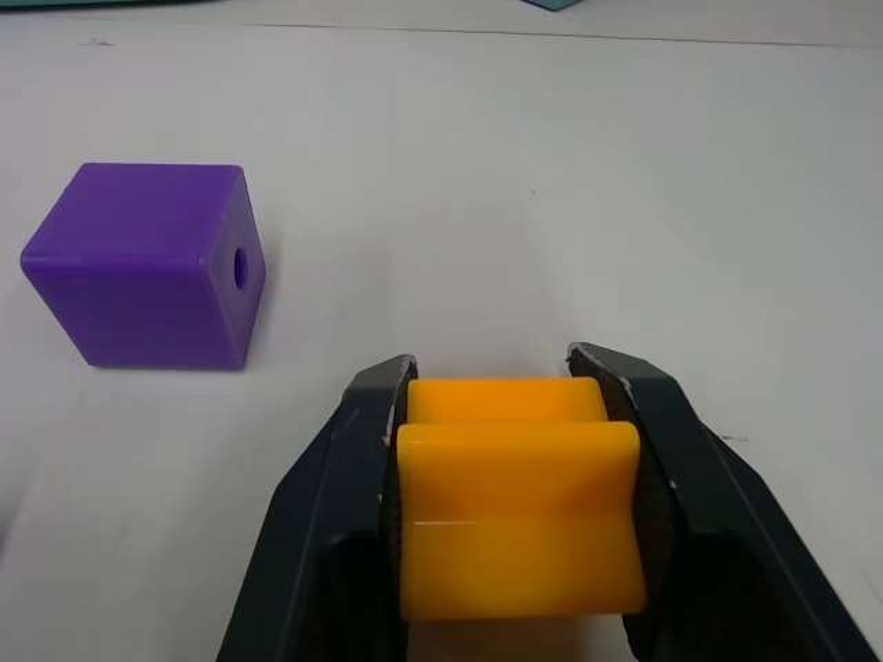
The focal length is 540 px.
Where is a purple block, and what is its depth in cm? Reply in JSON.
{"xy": [138, 283], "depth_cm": 9.5}
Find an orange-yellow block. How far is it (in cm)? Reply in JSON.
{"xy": [518, 509], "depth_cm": 6.9}
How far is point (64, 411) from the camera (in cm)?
10.7
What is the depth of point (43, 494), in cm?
9.7
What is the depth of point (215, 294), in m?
0.099
